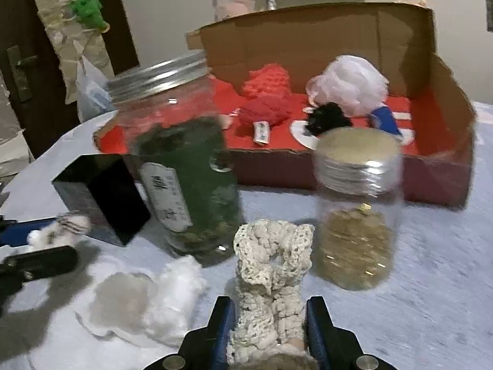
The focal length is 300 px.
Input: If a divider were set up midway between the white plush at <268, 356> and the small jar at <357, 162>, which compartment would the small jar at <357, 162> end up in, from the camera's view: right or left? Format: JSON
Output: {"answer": "right"}
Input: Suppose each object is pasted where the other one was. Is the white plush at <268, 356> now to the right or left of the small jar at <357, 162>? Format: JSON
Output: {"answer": "right"}
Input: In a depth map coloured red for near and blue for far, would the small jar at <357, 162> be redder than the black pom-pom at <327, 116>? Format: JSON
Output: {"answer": "yes"}
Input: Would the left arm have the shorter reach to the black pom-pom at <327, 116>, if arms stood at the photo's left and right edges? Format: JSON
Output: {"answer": "no"}
